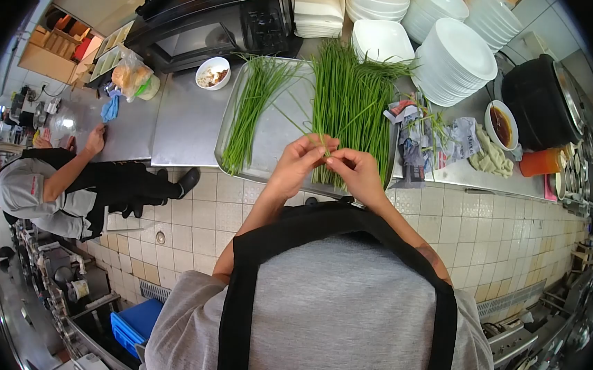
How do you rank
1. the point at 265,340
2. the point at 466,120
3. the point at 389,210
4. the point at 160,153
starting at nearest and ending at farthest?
1. the point at 265,340
2. the point at 389,210
3. the point at 466,120
4. the point at 160,153

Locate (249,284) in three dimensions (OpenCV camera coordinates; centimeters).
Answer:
(-4.7, 9.8, 19.1)

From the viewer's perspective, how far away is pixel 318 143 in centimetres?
36.1

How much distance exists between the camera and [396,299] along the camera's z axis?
0.17 meters

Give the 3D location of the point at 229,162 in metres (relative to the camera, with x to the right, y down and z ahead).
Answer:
(-0.170, -0.058, 0.521)

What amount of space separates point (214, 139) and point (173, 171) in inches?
47.78

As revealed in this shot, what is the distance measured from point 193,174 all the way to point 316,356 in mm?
1545

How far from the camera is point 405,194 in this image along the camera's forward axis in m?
1.33

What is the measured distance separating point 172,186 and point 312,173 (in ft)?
4.51

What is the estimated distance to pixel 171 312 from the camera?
179 millimetres

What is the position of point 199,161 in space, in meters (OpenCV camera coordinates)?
(-0.270, -0.070, 0.553)

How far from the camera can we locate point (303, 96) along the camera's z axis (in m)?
0.53

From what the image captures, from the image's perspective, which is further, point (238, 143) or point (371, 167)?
point (238, 143)

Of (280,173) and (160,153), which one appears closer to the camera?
(280,173)

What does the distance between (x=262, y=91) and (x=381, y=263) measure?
507 millimetres

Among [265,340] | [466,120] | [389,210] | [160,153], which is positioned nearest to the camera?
[265,340]

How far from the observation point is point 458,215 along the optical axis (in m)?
1.30

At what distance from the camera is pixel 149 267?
1.54 m

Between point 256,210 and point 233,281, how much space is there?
0.18 m

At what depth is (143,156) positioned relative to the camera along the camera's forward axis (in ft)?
1.92

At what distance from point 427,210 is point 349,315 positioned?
4.836 ft

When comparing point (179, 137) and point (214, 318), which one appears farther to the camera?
point (179, 137)

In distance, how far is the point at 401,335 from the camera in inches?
5.62
